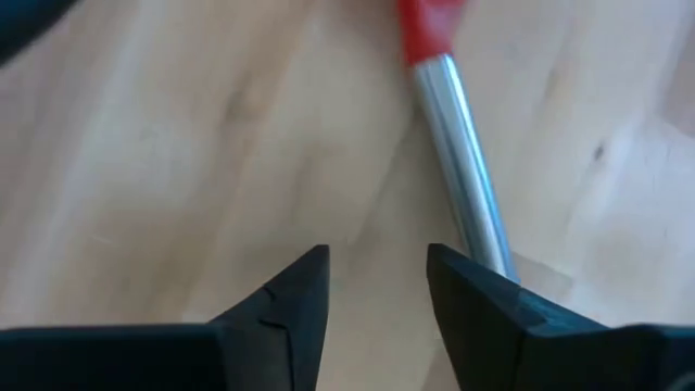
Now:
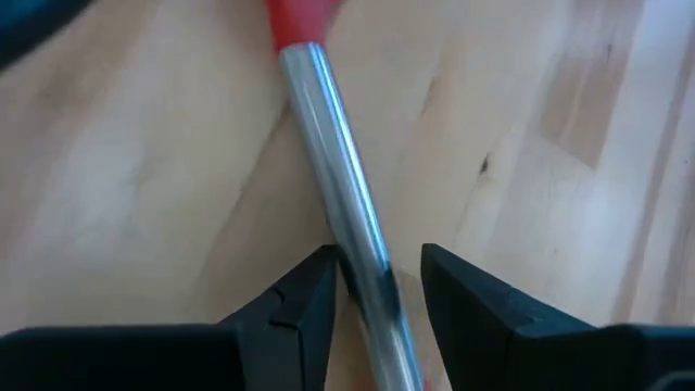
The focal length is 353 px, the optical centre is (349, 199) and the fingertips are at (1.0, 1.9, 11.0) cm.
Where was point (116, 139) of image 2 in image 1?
[281, 145]
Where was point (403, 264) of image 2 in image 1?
[518, 247]
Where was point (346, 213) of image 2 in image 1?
[469, 205]
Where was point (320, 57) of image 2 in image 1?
[449, 65]
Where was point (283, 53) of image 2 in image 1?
[416, 67]
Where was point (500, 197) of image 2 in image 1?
[613, 180]
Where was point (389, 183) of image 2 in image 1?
[509, 172]
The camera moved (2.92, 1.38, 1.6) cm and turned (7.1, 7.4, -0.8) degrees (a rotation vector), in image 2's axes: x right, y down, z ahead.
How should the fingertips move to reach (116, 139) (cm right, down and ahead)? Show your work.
Match in image 1: (281, 145)
Lens distortion: small
Without the rotation = (281, 145) rotated by (-7.1, -7.4, 0.8) degrees = (234, 187)
Shift in x = 234 − 116 = 118 px
Pixels from centre = 234 − 349 = -115 px
Depth = (focal length × move right − pixels from centre × move ahead) / shift = (353 × 2.92 − (-115) × 1.6) / 118 = (1030.76 − (-184)) / 118 = 1214.76 / 118 = 10.3 cm
Right of the camera = (x − centre x) × depth / focal length = (116 − 349) × 10.3 / 353 = -6.8 cm
Down from the camera = (y − centre y) × depth / focal length = (139 − 199) × 10.3 / 353 = -1.8 cm
From the fingertips = (right, down, depth) − fingertips = (-6.8, -1.8, 10.3) − (1.0, 1.9, 11.0) = (-7.8, -3.7, -0.7) cm
Is that point where the fingertips would close? no
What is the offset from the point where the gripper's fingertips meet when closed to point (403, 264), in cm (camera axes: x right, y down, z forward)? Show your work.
Match in image 1: (518, 247)
Lens distortion: small
Without the rotation = (518, 247) rotated by (-7.1, -7.4, 0.8) degrees = (467, 291)
Shift in x = 467 − 403 = 64 px
Pixels from centre = 467 − 349 = 118 px
Depth = (focal length × move right − pixels from centre × move ahead) / shift = (353 × 2.92 − 118 × 1.6) / 64 = (1030.76 − 188.8) / 64 = 841.96 / 64 = 13.2 cm
Right of the camera = (x − centre x) × depth / focal length = (403 − 349) × 13.2 / 353 = 2.0 cm
Down from the camera = (y − centre y) × depth / focal length = (264 − 199) × 13.2 / 353 = 2.4 cm
From the fingertips = (right, down, depth) − fingertips = (2.0, 2.4, 13.2) − (1.0, 1.9, 11.0) = (1.0, 0.5, 2.2) cm
Is that point where the fingertips would close? no
